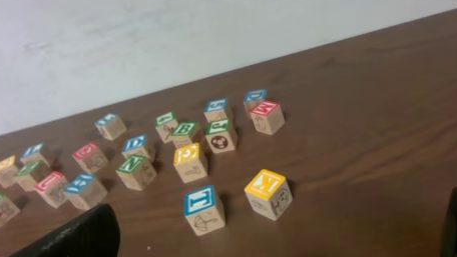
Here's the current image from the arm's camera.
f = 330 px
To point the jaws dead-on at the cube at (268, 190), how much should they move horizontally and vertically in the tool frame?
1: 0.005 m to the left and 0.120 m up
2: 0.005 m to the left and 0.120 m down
2

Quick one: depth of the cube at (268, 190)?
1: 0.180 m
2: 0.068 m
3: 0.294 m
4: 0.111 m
3

